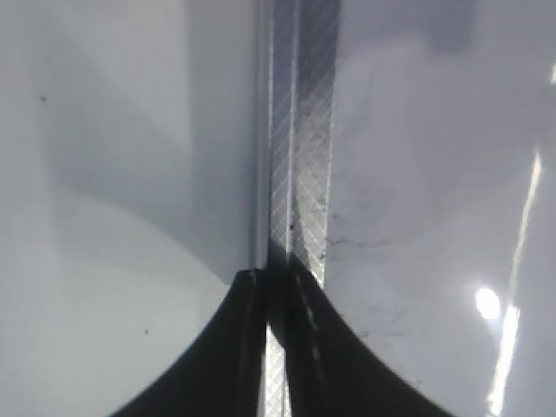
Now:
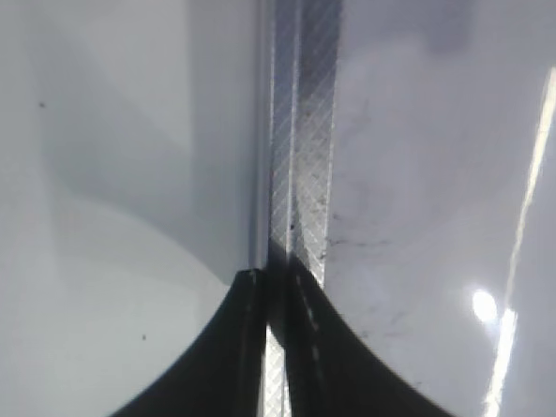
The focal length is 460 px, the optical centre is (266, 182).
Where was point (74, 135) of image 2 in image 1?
[73, 135]
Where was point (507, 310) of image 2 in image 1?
[510, 308]
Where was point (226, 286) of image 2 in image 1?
[226, 285]
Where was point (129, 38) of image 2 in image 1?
[128, 39]
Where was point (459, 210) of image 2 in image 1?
[460, 209]
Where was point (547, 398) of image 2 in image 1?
[548, 398]
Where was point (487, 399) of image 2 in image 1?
[489, 398]
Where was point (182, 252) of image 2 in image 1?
[182, 252]
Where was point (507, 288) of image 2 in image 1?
[510, 286]
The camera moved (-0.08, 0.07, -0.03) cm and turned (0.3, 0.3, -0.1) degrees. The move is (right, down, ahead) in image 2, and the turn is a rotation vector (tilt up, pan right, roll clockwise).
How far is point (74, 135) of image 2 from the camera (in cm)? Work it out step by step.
In image 1: (73, 135)
Lens distortion: small
With the camera's turn undone = (73, 135) rotated by (-0.3, -0.3, 0.1) degrees = (70, 137)
Parallax in x = 70 − 74 = -4 px, too small to triangulate
Estimated depth ≈ 11.0 cm
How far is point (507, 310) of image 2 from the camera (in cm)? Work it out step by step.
In image 1: (510, 308)
Lens distortion: small
With the camera's turn undone = (510, 308) rotated by (-0.3, -0.3, 0.1) degrees = (507, 311)
Parallax in y = 311 − 310 = 1 px, too small to triangulate
Estimated depth ≈ 14.7 cm
